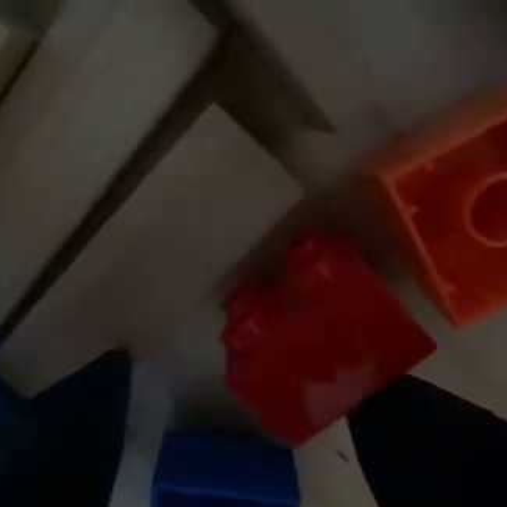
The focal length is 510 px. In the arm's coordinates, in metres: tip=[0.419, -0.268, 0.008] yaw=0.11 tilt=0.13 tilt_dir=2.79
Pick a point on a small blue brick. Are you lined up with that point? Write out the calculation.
Small blue brick: pixel (226, 498)
Where the gripper would land: (240, 368)
Error right in the picture ≈ -0.002 m
Error up in the picture ≈ -0.026 m
Picture right, in the arm's axes = (cos(yaw), sin(yaw)) = (cos(0.11), sin(0.11)) = (0.994, 0.110)
Picture up, in the arm's axes = (-sin(yaw), cos(yaw)) = (-0.110, 0.994)
Move = error right × picture right + error up × picture up = -0.002 × (0.994, 0.110) + (-0.026) × (-0.110, 0.994) = (0.001, -0.026) m
New position = tip + move = (0.419, -0.268) + (0.001, -0.026) = (0.420, -0.294) m
Distance to move = √(0.001² + (-0.026)²) = 0.026 m
Lined up (within 0.02 m)? 0.026 ≥ 0.02, so no
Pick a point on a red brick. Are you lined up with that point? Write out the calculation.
Red brick: pixel (320, 342)
Where the gripper would land: (240, 368)
Error right in the picture ≈ 0.014 m
Error up in the picture ≈ 0.014 m
Picture right, in the arm's axes = (cos(yaw), sin(yaw)) = (cos(0.11), sin(0.11)) = (0.994, 0.110)
Picture up, in the arm's axes = (-sin(yaw), cos(yaw)) = (-0.110, 0.994)
Move = error right × picture right + error up × picture up = 0.014 × (0.994, 0.110) + 0.014 × (-0.110, 0.994) = (0.012, 0.015) m
New position = tip + move = (0.419, -0.268) + (0.012, 0.015) = (0.431, -0.253) m
Distance to move = √(0.012² + 0.015²) = 0.019 m
Lined up (within 0.02 m)? 0.019 < 0.02, so yes
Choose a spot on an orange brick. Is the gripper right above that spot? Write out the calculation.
Orange brick: pixel (503, 200)
Where the gripper would land: (240, 368)
Error right in the picture ≈ 0.044 m
Error up in the picture ≈ 0.037 m
Picture right, in the arm's axes = (cos(yaw), sin(yaw)) = (cos(0.11), sin(0.11)) = (0.994, 0.110)
Picture up, in the arm's axes = (-sin(yaw), cos(yaw)) = (-0.110, 0.994)
Move = error right × picture right + error up × picture up = 0.044 × (0.994, 0.110) + 0.037 × (-0.110, 0.994) = (0.040, 0.042) m
New position = tip + move = (0.419, -0.268) + (0.040, 0.042) = (0.459, -0.226) m
Distance to move = √(0.040² + 0.042²) = 0.058 m
Lined up (within 0.02 m)? 0.058 ≥ 0.02, so no
